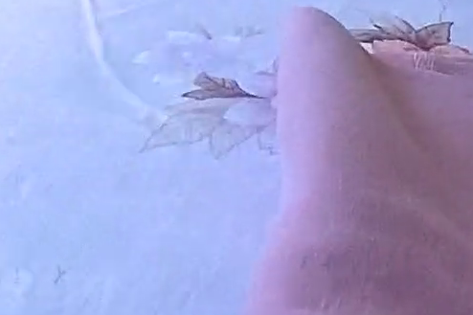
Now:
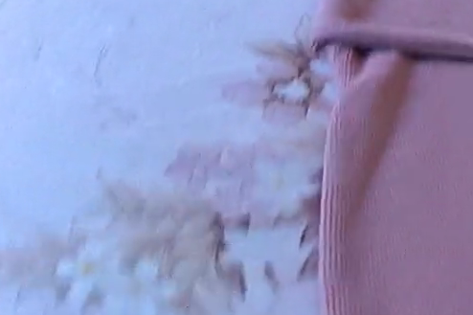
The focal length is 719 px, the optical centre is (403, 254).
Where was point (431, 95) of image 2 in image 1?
out of view
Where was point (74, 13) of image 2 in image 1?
out of view
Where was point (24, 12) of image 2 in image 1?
out of view
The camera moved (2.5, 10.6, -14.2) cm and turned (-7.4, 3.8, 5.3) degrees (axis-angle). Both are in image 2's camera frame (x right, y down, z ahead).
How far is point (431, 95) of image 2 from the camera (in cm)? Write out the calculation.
In image 1: out of view, so can't triangulate
Estimated depth ≈ 29.5 cm
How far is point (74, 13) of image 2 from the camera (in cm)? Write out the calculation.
In image 1: out of view, so can't triangulate
Estimated depth ≈ 32.5 cm
